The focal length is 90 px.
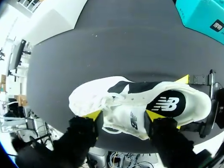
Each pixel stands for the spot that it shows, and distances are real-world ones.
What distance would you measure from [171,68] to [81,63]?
10.05 inches

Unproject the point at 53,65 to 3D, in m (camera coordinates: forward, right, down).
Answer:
(0.290, -0.232, -0.066)

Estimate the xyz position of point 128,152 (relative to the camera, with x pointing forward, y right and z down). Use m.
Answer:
(0.204, 0.042, 0.205)

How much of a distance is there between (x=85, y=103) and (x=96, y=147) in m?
0.17

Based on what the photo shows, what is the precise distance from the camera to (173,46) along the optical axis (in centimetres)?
18.7

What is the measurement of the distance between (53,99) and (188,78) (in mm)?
412

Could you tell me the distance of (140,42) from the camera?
211 mm

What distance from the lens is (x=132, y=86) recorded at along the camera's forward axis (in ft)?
0.50

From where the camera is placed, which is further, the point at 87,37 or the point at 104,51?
the point at 87,37

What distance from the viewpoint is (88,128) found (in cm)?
7.3

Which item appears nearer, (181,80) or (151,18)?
(181,80)

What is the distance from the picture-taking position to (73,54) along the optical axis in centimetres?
26.4

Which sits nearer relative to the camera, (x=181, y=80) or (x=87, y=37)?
(x=181, y=80)

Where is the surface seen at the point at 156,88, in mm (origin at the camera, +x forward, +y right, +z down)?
(122, 67, 8)

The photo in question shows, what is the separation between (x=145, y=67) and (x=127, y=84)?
83 millimetres

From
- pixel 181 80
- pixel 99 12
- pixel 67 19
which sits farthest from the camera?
pixel 99 12

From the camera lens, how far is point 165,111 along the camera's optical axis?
150 mm

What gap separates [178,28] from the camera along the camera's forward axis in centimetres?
18.0

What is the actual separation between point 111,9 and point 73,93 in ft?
1.01

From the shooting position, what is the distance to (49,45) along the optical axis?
0.32m

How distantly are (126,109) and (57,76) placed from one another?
273 mm

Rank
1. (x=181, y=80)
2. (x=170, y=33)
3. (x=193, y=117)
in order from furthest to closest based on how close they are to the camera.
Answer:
(x=170, y=33) → (x=181, y=80) → (x=193, y=117)

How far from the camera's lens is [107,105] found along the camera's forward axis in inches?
5.35
